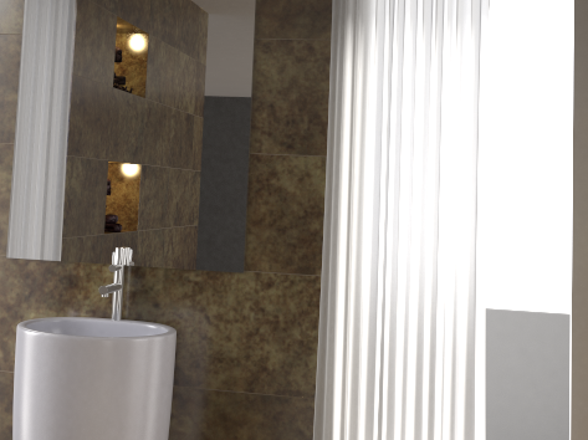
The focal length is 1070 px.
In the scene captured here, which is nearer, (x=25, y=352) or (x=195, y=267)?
(x=25, y=352)

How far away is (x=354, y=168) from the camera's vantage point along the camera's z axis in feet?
10.7

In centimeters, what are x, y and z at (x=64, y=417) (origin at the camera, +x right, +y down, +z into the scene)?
(-62, 52, 295)

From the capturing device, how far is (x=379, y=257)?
128 inches

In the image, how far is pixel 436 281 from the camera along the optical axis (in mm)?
3209

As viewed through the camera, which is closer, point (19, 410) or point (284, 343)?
point (19, 410)

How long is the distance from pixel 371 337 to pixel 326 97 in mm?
718

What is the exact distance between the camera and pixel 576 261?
3.29 meters

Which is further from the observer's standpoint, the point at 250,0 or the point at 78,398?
the point at 250,0

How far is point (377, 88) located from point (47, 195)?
3.59 ft

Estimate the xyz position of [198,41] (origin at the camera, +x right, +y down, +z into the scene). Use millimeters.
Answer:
(-299, -558, 3321)

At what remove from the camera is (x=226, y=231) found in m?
3.32

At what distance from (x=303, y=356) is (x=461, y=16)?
111cm

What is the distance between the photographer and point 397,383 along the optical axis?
3.26 meters

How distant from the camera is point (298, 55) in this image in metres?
3.29

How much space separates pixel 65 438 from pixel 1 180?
0.91 meters

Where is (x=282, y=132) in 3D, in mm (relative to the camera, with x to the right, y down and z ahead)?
(-35, -270, 3298)

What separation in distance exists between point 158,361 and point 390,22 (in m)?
1.19

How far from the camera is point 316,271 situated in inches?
130

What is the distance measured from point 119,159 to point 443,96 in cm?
102

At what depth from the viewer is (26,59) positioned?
340cm
